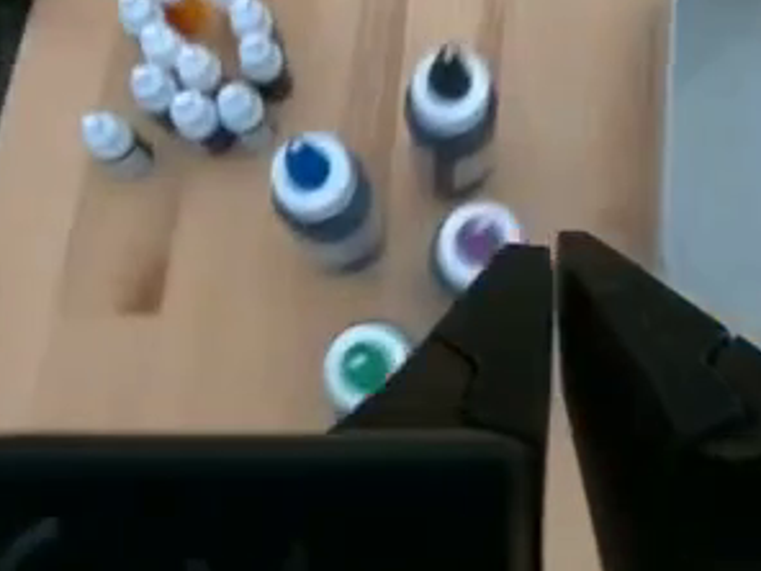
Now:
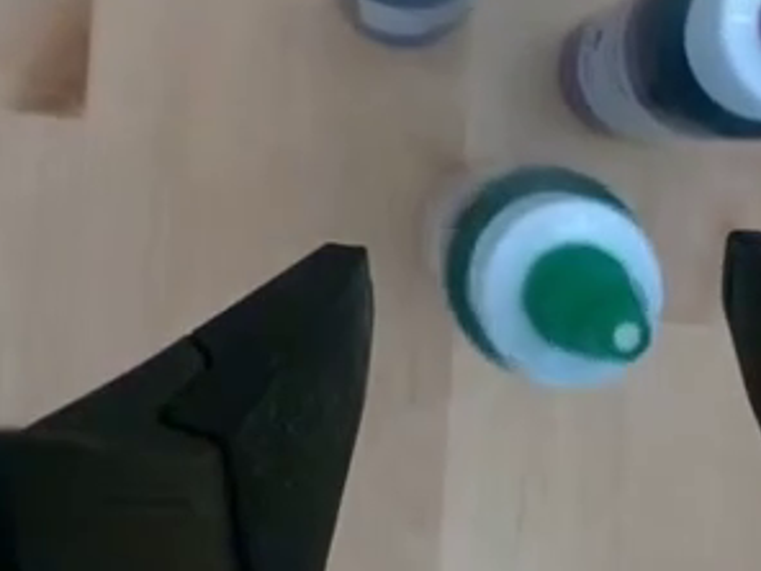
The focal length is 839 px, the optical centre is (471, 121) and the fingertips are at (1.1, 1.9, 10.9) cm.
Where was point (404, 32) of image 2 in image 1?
[334, 261]
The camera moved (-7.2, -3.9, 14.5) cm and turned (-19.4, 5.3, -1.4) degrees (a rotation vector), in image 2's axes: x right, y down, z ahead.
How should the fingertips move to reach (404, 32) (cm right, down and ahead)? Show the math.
Match in image 1: (334, 261)
Lens distortion: small
With the camera's turn undone = (334, 261) rotated by (19.4, -5.3, 1.4) degrees = (252, -31)
Shift in x = 252 - 404 = -152 px
Pixels from centre = 252 - 471 = -219 px
Depth = (focal length × move right - pixels from centre × move ahead) / shift = (839 × (-7.2) - (-219) × 14.5) / (-152) = (-6040.8 - (-3175.5)) / (-152) = -2865.3 / (-152) = 18.9 cm
Right of the camera = (x - centre x) × depth / focal length = (404 - 471) × 18.9 / 839 = -1.5 cm
Down from the camera = (y - centre y) × depth / focal length = (32 - 121) × 18.9 / 839 = -2.0 cm
From the fingertips = (right, down, depth) - fingertips = (-1.5, -2.0, 18.9) - (1.1, 1.9, 10.9) = (-2.6, -3.9, 8.0) cm
Would the fingertips close on that exact spot? no
